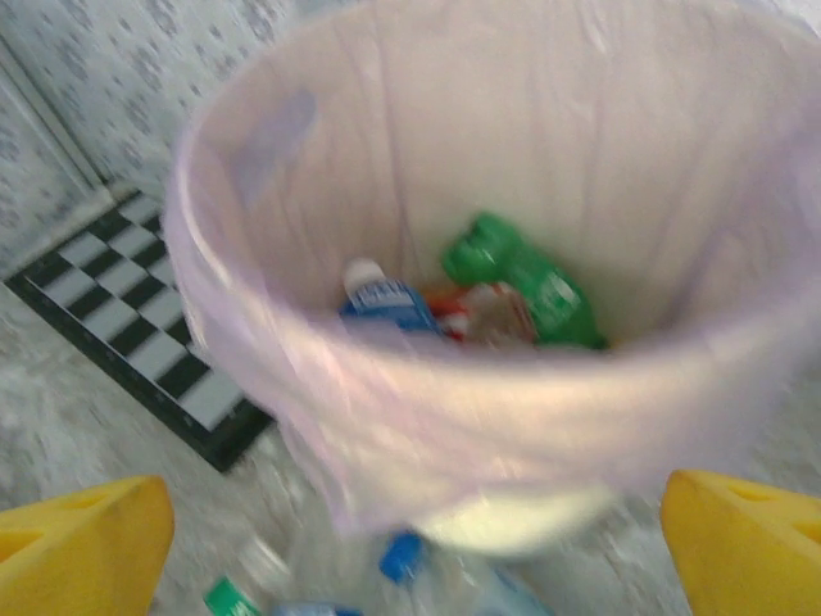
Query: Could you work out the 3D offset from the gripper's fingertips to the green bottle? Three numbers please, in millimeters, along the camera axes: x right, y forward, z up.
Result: (59, 283, 77)
